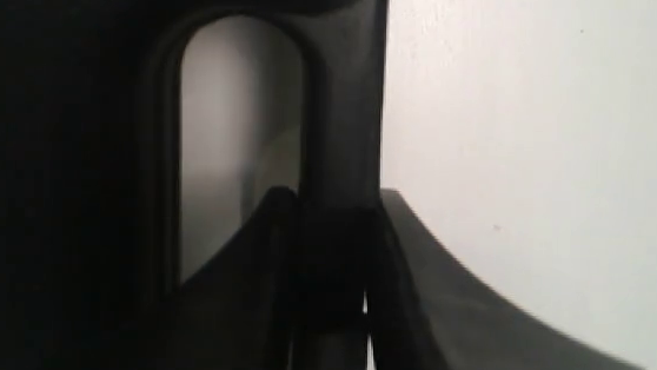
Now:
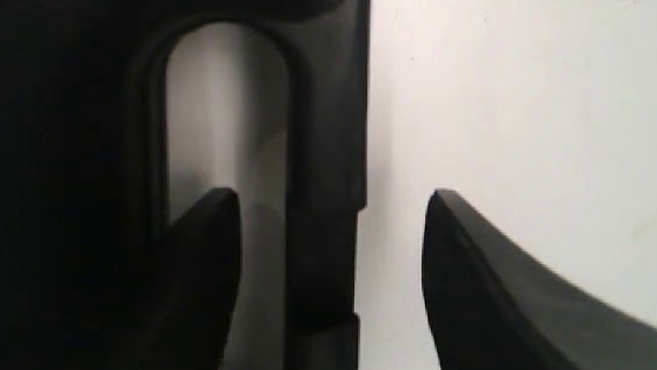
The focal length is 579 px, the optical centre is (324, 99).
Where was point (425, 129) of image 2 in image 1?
[587, 100]
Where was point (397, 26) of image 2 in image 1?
out of view
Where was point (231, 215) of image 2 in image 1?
on the gripper
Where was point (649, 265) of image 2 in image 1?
out of view
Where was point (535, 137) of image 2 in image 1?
out of view
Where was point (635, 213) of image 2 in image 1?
out of view
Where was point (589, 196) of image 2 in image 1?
out of view
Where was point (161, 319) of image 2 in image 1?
on the gripper
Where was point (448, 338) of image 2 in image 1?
on the gripper
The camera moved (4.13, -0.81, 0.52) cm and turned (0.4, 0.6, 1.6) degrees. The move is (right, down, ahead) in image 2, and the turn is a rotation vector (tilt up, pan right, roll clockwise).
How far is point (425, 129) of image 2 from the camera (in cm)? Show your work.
Match in image 1: (587, 100)
Lens distortion: small
Without the rotation = (587, 100) rotated by (-0.4, -0.6, -1.6) degrees = (580, 97)
Parallax in x = 580 - 425 = 155 px
Pixels from centre = 580 - 324 = 256 px
Depth = (focal length * move right - pixels from centre * move ahead) / parallax = (579 * 4.13 - 256 * 0.52) / 155 = (2391.27 - 133.12) / 155 = 2258.15 / 155 = 14.6 cm
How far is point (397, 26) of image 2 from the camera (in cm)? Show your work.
Match in image 1: out of view, so can't triangulate
Estimated depth: about 14.3 cm
